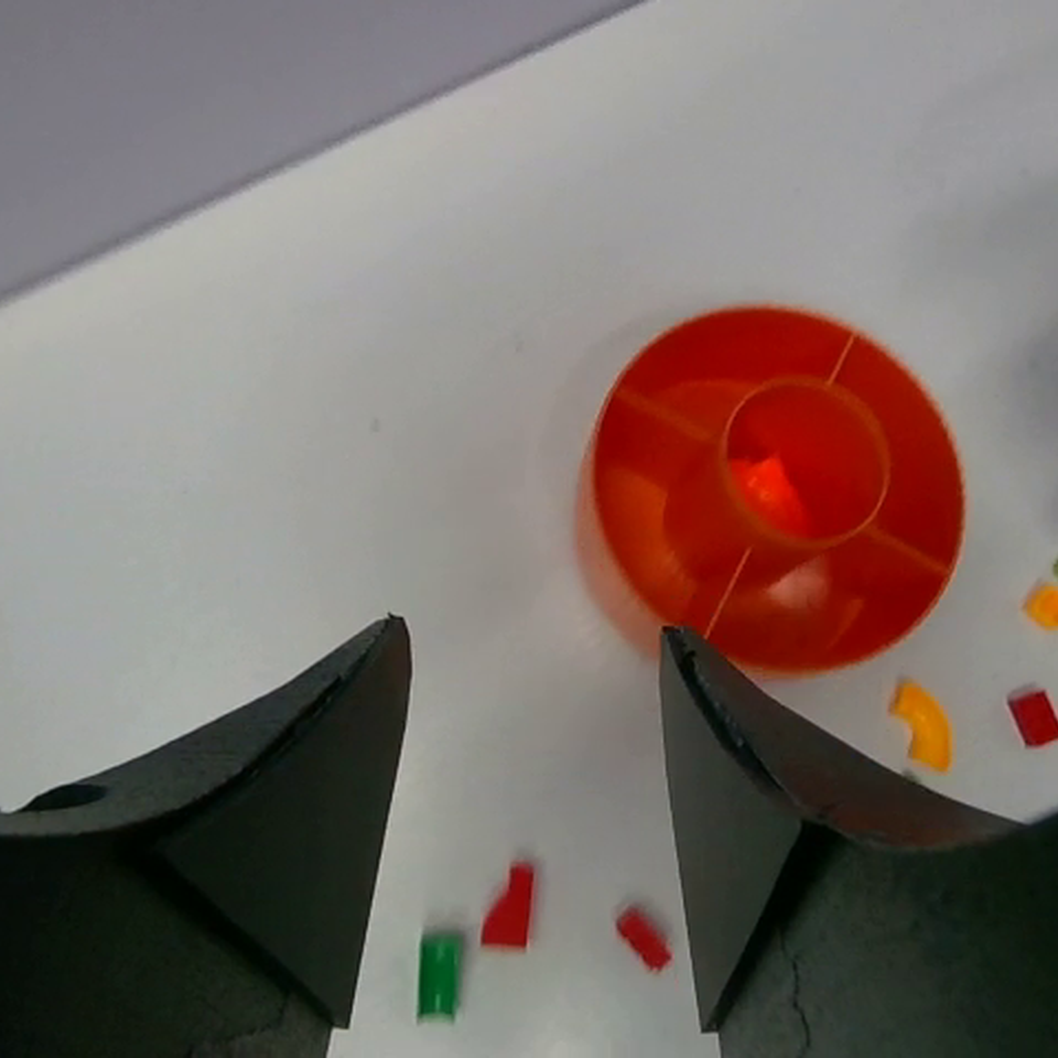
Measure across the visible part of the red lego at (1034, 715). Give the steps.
Actual span: about 2.7 cm
Opposite edges: (1022, 688), (1046, 743)
Span in pixels = sqrt((1046 - 1022)^2 + (743 - 688)^2) = 60 px
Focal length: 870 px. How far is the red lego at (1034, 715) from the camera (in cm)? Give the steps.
Depth = focal length * actual span / span in pixels = 870 * 2.7 / 60 = 39.1 cm
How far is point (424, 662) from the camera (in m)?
0.39
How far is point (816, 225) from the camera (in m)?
0.47
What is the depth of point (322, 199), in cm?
44.2
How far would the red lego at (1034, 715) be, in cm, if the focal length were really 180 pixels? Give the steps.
Depth = focal length * actual span / span in pixels = 180 * 2.7 / 60 = 8.1 cm
